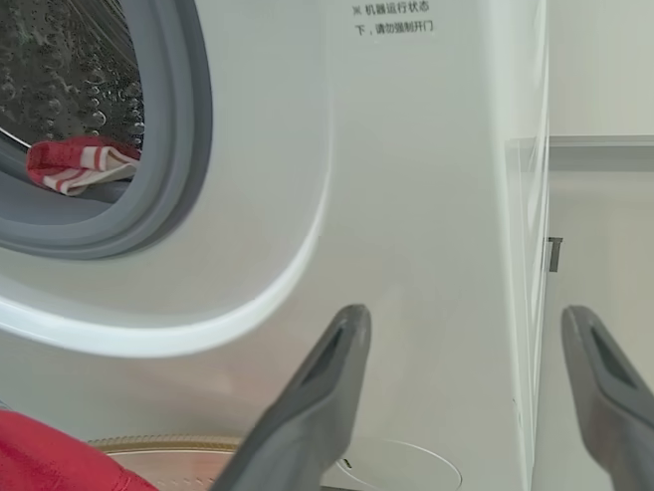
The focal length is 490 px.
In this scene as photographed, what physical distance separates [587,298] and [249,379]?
0.416 metres

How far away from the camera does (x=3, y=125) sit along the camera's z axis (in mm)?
427

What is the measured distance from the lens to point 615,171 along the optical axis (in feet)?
2.367

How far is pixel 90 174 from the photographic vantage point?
0.379 meters

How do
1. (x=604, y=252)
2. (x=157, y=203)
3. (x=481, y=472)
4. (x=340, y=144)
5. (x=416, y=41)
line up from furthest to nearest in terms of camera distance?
1. (x=604, y=252)
2. (x=481, y=472)
3. (x=157, y=203)
4. (x=340, y=144)
5. (x=416, y=41)

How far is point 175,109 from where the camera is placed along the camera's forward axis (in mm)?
237

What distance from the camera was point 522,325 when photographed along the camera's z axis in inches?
9.89

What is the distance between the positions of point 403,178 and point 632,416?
0.473ft

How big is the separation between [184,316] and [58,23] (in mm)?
390

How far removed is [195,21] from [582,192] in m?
0.664

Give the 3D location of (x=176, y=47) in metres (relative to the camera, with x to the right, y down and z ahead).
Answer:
(-0.058, -0.079, 0.217)

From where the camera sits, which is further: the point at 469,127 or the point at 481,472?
the point at 481,472

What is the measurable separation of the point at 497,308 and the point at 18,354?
1.219ft

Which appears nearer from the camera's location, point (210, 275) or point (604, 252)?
point (210, 275)

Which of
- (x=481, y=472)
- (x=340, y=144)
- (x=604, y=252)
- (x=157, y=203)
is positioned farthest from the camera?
(x=604, y=252)

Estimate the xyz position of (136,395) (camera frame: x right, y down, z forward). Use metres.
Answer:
(-0.142, 0.115, 0.408)

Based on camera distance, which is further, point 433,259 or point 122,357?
point 122,357

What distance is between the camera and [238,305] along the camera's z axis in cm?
31.5

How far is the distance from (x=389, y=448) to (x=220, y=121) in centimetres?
24.8

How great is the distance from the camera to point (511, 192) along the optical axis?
197mm

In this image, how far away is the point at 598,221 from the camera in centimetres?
64.3

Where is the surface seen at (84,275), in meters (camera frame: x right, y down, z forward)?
(-0.154, 0.020, 0.358)

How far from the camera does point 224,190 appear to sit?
263mm
